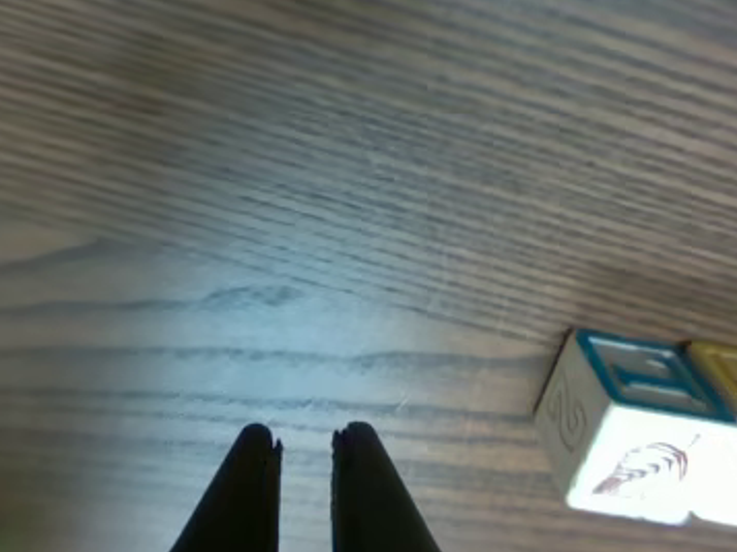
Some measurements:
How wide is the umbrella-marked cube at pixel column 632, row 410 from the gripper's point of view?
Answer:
4.1 cm
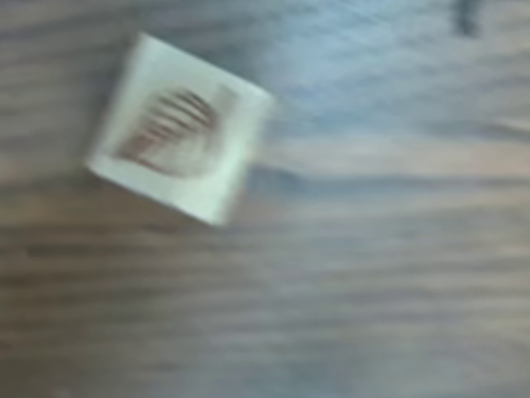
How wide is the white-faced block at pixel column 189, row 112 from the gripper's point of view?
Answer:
3.0 cm
